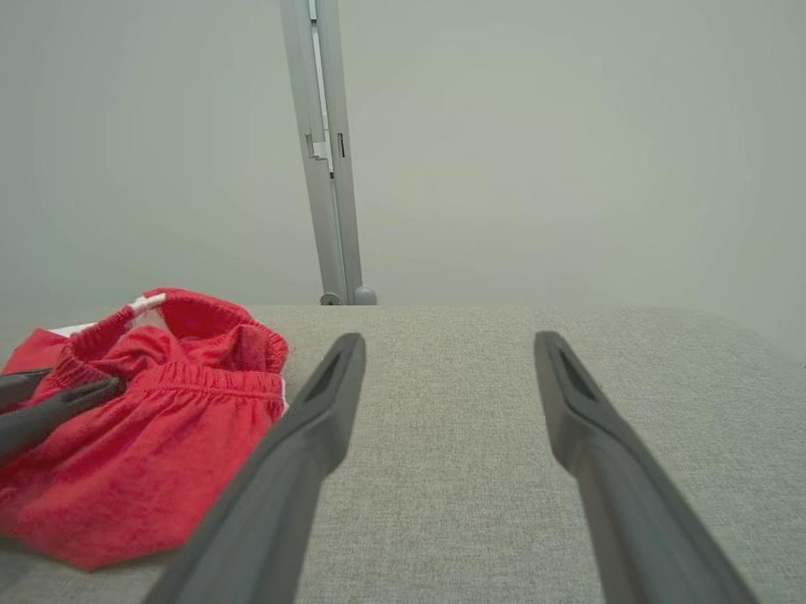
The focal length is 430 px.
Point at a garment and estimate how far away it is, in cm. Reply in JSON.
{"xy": [105, 495], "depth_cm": 19.3}
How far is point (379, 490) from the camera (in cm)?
23.9
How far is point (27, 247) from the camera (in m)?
0.734
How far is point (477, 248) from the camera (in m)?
0.736
